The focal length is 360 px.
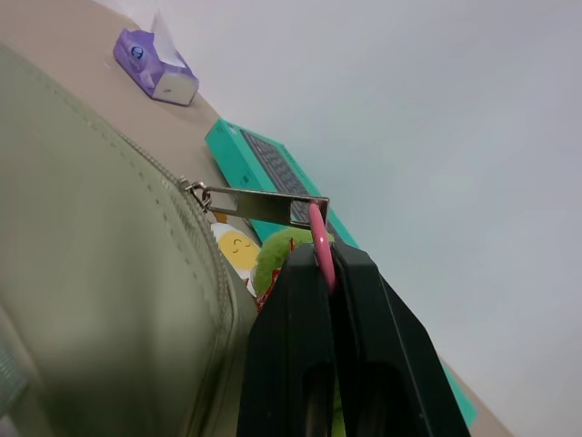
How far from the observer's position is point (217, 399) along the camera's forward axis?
0.072 m

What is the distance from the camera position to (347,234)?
560 millimetres

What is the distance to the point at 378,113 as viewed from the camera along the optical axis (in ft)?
2.015

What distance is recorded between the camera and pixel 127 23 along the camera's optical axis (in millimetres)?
803

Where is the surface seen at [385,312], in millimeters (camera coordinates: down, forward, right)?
(18, 67, 18)

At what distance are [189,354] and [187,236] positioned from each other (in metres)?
0.029

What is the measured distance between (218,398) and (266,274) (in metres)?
0.035

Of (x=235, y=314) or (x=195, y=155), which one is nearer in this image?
(x=235, y=314)

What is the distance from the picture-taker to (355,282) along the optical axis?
7.2 cm

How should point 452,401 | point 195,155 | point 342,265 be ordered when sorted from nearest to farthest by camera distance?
point 452,401 → point 342,265 → point 195,155

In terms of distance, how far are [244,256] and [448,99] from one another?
424 millimetres

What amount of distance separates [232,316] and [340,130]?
0.603 meters

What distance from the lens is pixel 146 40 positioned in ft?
1.963

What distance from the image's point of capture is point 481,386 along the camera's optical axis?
58.3 cm

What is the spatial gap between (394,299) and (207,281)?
0.145 ft

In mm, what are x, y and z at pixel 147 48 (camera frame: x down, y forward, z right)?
(-277, 584, -225)

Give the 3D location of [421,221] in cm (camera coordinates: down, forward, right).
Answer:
(0.6, 59.8, 22.7)

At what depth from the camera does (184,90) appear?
2.096 ft

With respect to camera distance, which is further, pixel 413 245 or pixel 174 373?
pixel 413 245

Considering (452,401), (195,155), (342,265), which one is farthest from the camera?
(195,155)

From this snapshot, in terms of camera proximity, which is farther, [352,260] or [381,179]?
[381,179]

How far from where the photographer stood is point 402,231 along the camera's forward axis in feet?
2.015

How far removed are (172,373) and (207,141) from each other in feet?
1.692
